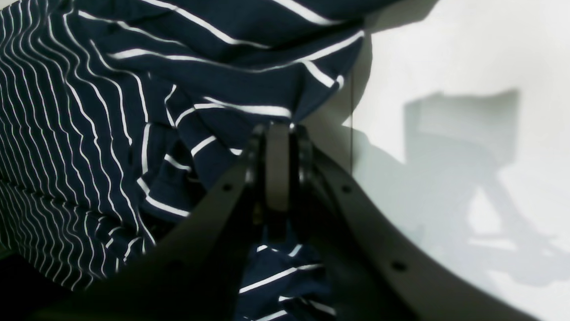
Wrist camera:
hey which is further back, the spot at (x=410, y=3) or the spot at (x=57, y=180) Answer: the spot at (x=57, y=180)
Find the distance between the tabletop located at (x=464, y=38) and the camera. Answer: approx. 11.7 centimetres
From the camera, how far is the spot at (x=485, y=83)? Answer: approx. 11.8 centimetres
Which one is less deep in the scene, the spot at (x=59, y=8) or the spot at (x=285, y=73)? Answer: the spot at (x=285, y=73)
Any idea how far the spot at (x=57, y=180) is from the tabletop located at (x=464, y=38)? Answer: approx. 41.2 centimetres
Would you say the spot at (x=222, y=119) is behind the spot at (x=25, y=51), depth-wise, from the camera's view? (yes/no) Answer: no
